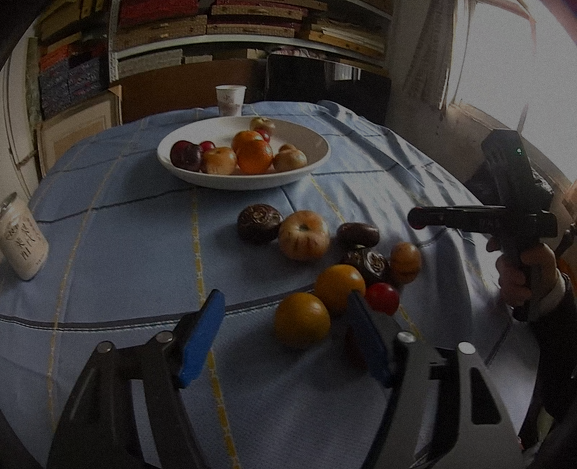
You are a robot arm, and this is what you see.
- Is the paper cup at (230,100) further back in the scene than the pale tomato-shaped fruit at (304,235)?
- Yes
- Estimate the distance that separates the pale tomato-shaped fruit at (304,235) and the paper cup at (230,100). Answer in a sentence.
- The real-world distance between the pale tomato-shaped fruit at (304,235) and the paper cup at (230,100) is approximately 430 millimetres.
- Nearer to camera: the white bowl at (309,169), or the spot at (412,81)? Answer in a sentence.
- The nearer to the camera, of the white bowl at (309,169) and the spot at (412,81), is the white bowl at (309,169).
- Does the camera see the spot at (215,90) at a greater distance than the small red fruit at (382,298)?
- Yes
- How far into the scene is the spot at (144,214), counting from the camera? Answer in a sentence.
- The photo places the spot at (144,214) at a depth of 216 millimetres.
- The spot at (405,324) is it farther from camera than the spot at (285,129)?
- No
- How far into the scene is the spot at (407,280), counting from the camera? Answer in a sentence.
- Looking through the camera, the spot at (407,280) is about 172 millimetres away.
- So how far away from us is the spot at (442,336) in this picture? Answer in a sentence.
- In camera coordinates, the spot at (442,336) has a depth of 145 millimetres.
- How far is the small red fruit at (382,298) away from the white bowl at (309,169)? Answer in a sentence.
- The small red fruit at (382,298) and the white bowl at (309,169) sit about 163 millimetres from each other.
